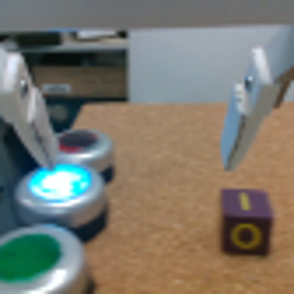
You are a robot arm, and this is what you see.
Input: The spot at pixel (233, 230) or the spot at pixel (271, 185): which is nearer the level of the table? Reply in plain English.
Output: It's the spot at pixel (271, 185).
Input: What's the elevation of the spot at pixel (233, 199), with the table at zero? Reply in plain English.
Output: It's 3.6 cm up.
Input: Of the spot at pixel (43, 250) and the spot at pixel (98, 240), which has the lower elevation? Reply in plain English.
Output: It's the spot at pixel (98, 240).
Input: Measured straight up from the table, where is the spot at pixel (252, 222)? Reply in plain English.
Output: It's 3.0 cm up.
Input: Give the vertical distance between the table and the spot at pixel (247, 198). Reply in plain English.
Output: Its height is 3.6 cm.
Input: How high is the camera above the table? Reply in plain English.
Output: The camera is at 19.8 cm.
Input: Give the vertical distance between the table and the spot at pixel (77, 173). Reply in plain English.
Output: Its height is 4.4 cm.
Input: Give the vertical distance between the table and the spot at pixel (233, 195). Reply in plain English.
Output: It's 3.6 cm up.
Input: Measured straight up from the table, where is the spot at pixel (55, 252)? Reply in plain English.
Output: Its height is 3.6 cm.
